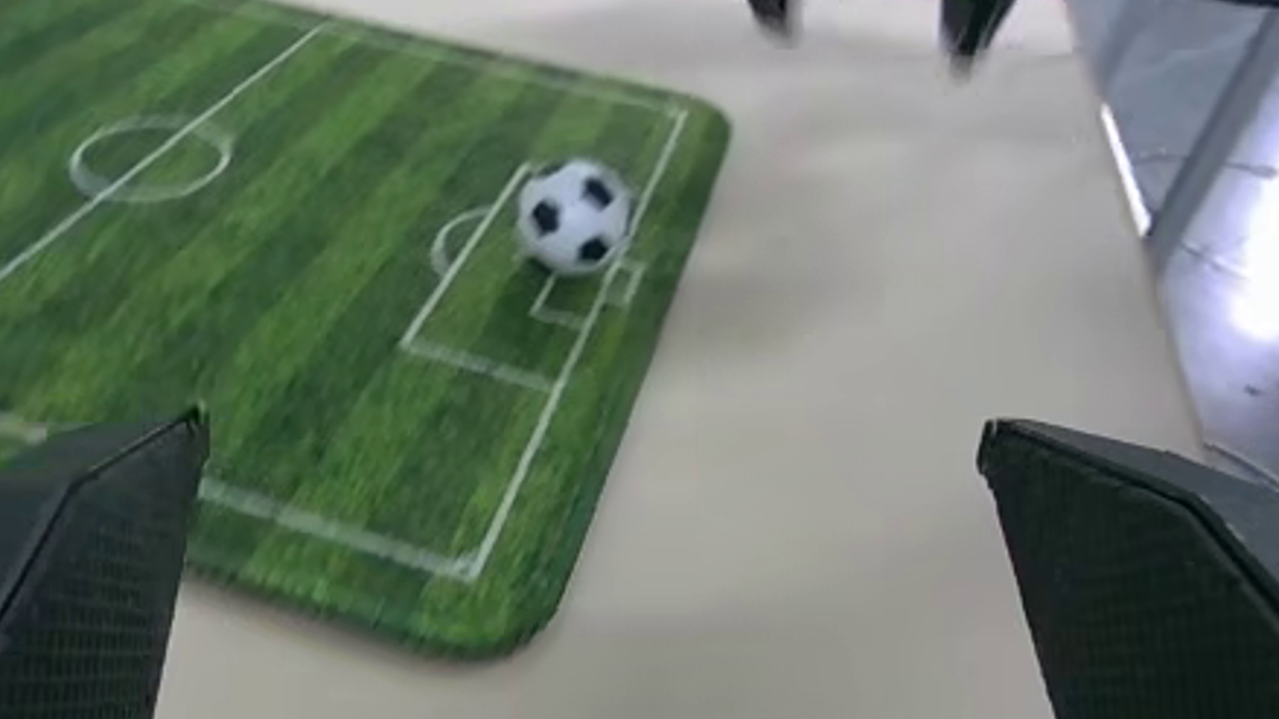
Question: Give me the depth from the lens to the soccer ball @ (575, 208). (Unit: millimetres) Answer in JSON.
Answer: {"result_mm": 217}

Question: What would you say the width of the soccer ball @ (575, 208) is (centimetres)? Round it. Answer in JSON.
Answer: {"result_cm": 2}

